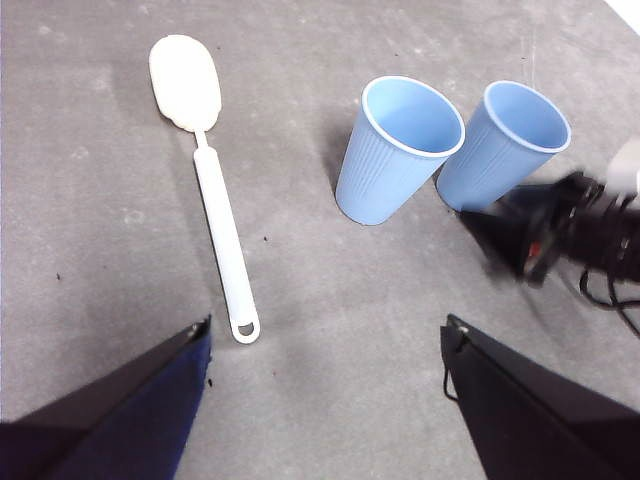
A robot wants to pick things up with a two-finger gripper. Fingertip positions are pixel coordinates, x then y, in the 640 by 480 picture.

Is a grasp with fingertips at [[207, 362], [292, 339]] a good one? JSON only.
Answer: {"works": false, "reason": "misses"}

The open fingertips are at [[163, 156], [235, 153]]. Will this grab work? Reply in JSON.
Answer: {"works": true}

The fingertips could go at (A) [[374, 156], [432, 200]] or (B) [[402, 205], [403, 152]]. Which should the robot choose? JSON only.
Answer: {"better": "B", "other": "finger_hits_object"}

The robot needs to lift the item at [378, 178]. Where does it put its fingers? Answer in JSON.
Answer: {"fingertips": [[342, 138], [449, 173]]}

